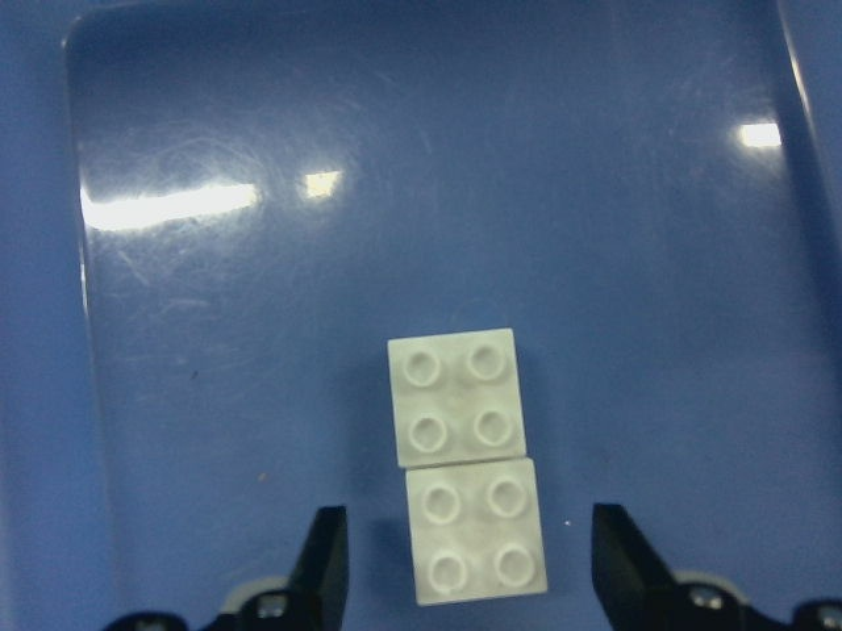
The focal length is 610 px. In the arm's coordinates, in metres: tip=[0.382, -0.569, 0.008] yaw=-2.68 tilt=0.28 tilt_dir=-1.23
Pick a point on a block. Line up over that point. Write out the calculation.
Block: pixel (475, 519)
Going straight down, the gripper lands at: (468, 535)
Offset right in the picture ≈ 0.001 m
Offset up in the picture ≈ 0.006 m
Picture right, in the arm's axes = (cos(yaw), sin(yaw)) = (cos(-2.68), sin(-2.68)) = (-0.895, -0.445)
Picture up, in the arm's axes = (-sin(yaw), cos(yaw)) = (0.445, -0.895)
Move = offset right × picture right + offset up × picture up = 0.001 × (-0.895, -0.445) + 0.006 × (0.445, -0.895) = (0.002, -0.006) m
Target = tip + move = (0.382, -0.569) + (0.002, -0.006) = (0.384, -0.575) m
Length of the move = √(0.002² + (-0.006)²) = 0.006 m
Already lined up (within 0.02 m)? 0.006 < 0.02, so yes
